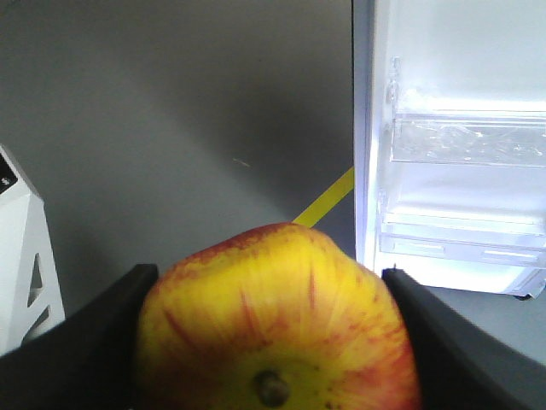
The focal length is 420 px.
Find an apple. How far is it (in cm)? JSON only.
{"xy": [268, 319], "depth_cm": 8.8}
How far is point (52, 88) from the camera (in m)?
1.711
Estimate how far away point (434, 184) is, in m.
0.651
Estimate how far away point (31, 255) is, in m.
0.551
